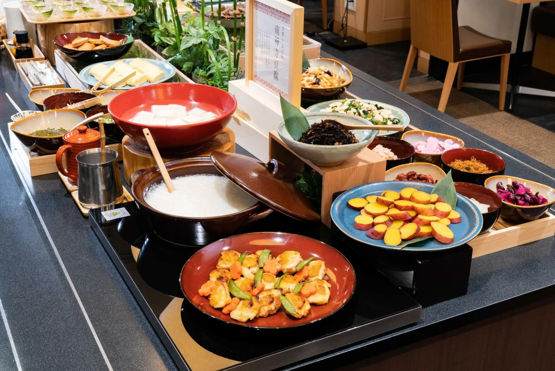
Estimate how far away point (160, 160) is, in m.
1.20
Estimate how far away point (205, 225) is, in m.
1.10
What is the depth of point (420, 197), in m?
1.09
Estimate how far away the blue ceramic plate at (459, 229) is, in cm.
108.8
